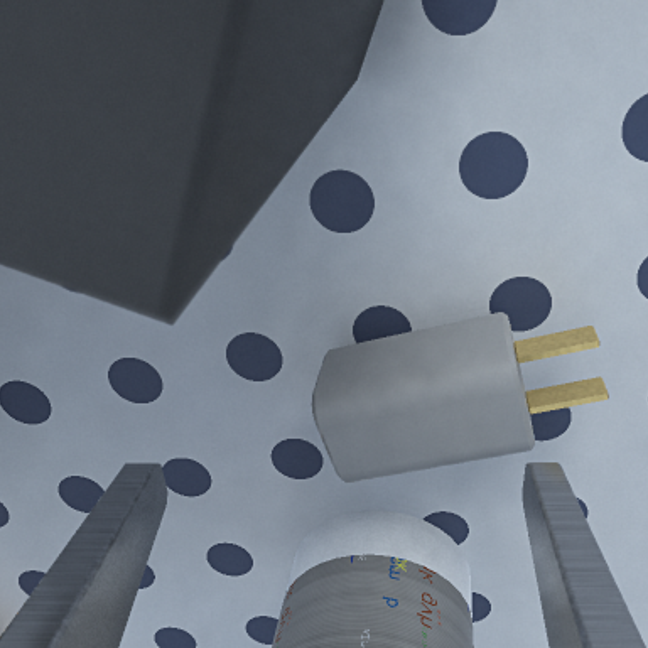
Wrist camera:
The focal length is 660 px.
- Which way is the plug seen at column 439, row 397 from the fingertips, left or right, and how far in mm? No need to be exact. Return JSON. Count right as positive.
- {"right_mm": 18}
- Which way is the surface at column 495, row 638 from the fingertips, left or right, and how far in mm? No need to be exact. Return JSON. Positive means right.
- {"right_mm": 39}
- Which way is the surface at column 507, row 615 from the fingertips, left or right, and how far in mm? No need to be exact. Return JSON. Use signs: + is right.
- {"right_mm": 42}
- How much farther forward along the approach axis is the plug seen at column 439, row 397 than the fingertips in mm? No need to be exact. Return JSON.
- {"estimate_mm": 11}
- What's the depth of the surface at column 507, row 615 in this frame in mm? No need to be exact. Return JSON.
- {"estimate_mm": 191}
